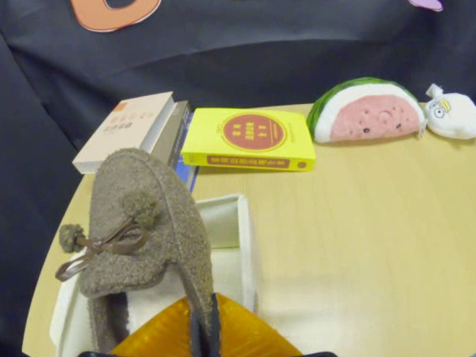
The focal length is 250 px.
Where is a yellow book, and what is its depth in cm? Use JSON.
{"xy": [238, 138], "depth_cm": 50.6}
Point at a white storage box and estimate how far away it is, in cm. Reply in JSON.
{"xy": [224, 211], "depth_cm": 28.4}
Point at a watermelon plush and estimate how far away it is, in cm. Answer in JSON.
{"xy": [368, 109], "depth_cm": 44.8}
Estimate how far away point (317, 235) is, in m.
0.381
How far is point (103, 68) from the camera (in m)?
0.717
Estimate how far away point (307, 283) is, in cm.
32.3
